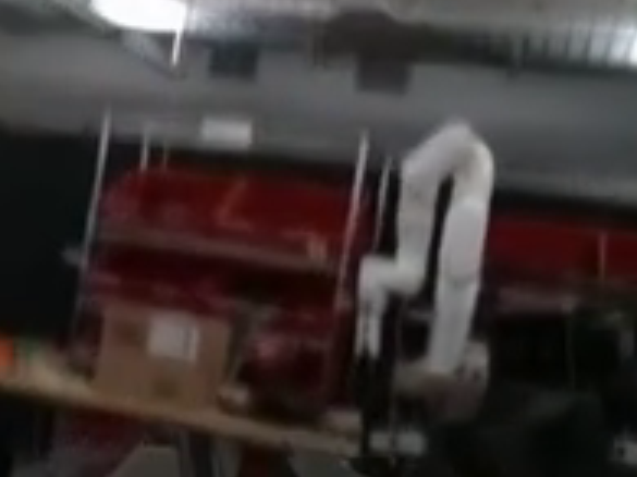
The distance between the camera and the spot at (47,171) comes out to 15.4 ft.
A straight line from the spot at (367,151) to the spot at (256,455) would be 6.7 ft long.
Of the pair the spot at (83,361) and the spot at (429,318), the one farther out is the spot at (83,361).
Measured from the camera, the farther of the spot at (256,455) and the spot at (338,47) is the spot at (338,47).
